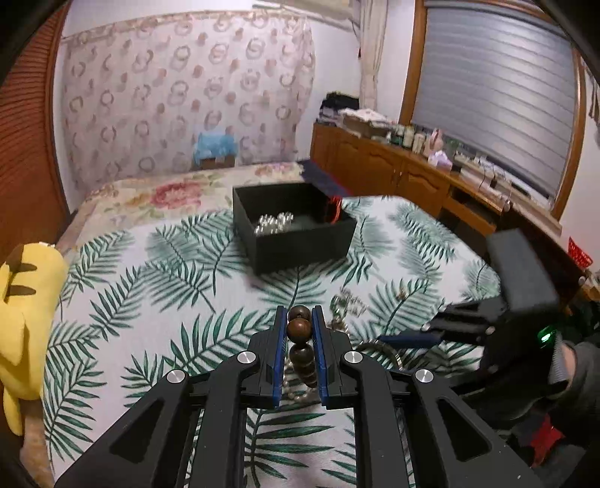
The spot at [431, 203] lies at roughly 1.2 m from the camera.
Measured in 3D, the distance from the spot at [273, 77] to the spot at [113, 172] is 1.6 m.
Going straight from the spot at [445, 107] to the spot at [273, 334] covers 2.1 m.
The depth of the spot at [113, 172] is 1.4 m.
